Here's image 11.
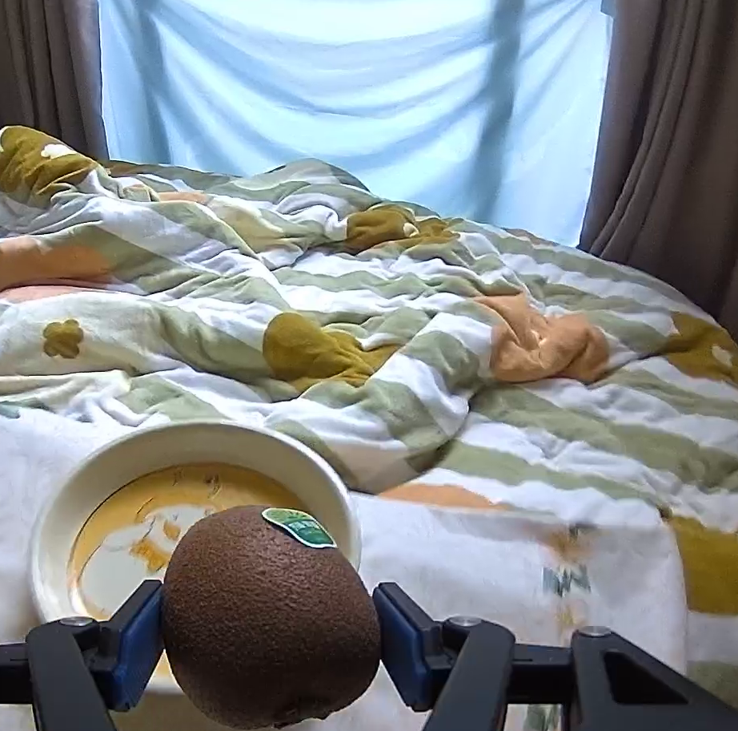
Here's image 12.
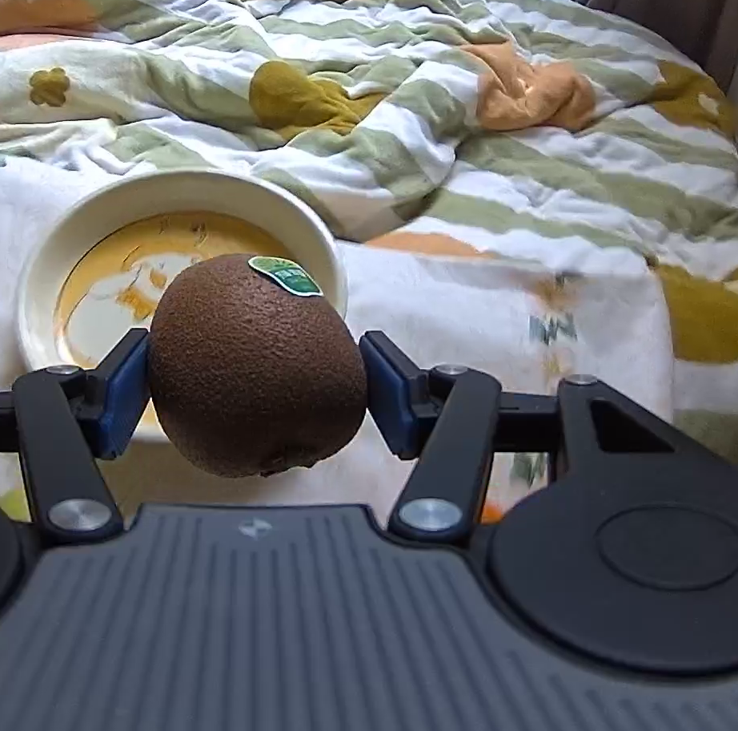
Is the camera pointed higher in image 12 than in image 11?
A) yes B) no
B
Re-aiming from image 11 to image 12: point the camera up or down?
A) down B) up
A
